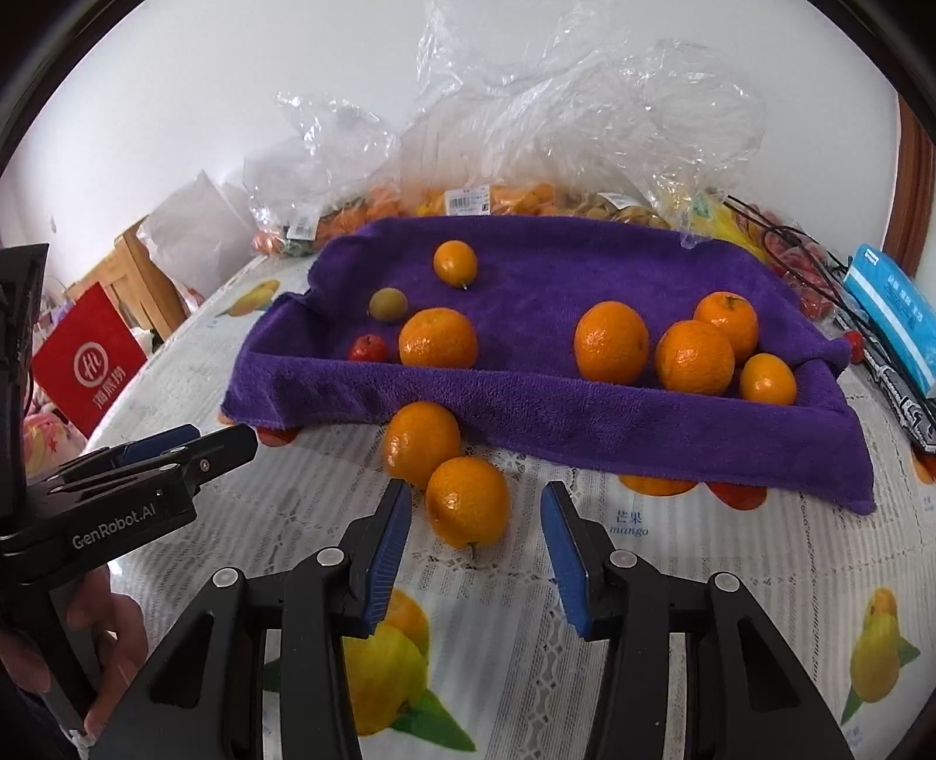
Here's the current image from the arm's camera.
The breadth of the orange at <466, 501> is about 3 centimeters.
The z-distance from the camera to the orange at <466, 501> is 12 centimeters.
